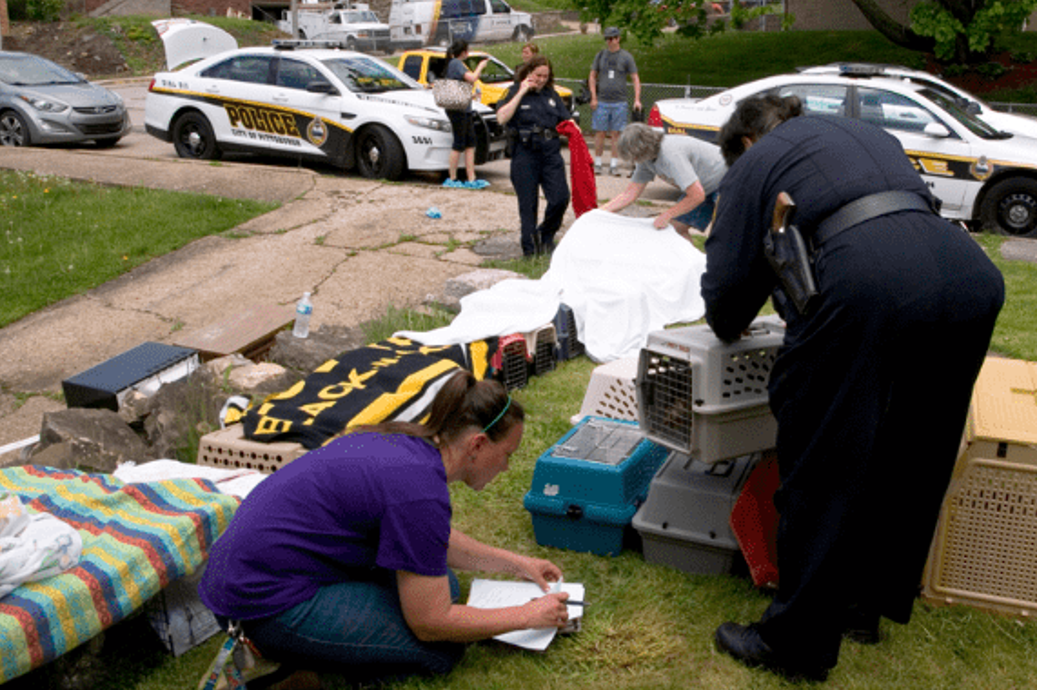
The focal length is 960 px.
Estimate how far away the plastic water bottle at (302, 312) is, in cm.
602.0
